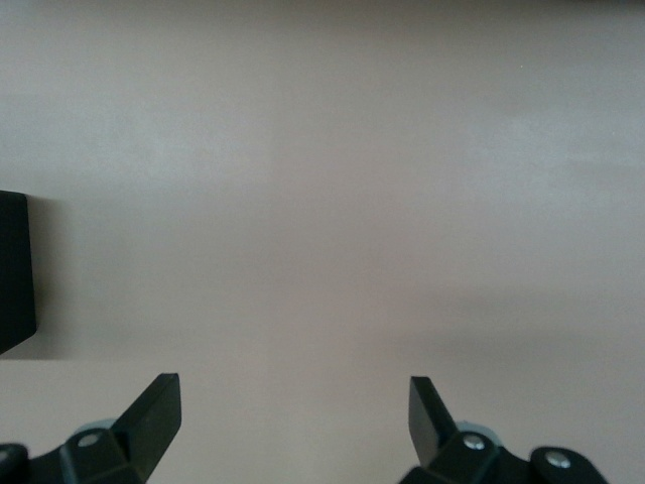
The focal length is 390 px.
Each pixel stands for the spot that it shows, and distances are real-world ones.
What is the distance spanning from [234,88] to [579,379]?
701mm

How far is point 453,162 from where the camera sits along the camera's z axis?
581 millimetres

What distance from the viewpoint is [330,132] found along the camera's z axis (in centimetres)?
57.6

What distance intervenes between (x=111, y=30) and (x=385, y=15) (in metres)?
0.40

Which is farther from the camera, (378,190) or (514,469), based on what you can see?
(378,190)

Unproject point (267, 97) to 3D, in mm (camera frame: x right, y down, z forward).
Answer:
(-84, -214, 570)

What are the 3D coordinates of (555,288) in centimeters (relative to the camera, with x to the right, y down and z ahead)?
(35.8, 7.0, 60.1)

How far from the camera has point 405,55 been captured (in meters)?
0.56

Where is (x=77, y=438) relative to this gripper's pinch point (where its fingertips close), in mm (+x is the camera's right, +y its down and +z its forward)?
(-64, -1, -47)

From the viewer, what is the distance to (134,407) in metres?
0.12

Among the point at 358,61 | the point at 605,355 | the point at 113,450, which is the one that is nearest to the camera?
the point at 113,450

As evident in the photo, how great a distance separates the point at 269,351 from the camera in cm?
60.9

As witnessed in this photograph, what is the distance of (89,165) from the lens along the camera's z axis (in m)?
0.58

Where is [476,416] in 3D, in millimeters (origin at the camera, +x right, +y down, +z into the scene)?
(243, 278, 622)

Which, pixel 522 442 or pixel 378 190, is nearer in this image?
pixel 378 190

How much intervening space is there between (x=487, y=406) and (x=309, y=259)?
370 millimetres

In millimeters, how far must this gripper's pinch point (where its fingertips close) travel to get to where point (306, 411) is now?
502

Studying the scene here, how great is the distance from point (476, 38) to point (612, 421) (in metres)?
0.64

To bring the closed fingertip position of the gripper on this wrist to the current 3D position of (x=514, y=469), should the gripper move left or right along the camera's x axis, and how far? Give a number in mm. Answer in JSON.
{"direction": "right", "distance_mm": 61}

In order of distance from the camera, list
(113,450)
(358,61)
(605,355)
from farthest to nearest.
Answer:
(605,355)
(358,61)
(113,450)

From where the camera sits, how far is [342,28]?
561mm

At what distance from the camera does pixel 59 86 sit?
56.7 cm

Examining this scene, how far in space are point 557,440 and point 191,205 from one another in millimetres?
691

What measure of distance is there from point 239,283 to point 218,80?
0.30 m

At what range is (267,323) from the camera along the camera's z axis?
605mm

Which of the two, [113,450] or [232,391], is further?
[232,391]

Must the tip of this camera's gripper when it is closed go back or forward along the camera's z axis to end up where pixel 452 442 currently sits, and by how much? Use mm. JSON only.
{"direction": "back", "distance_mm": 54}
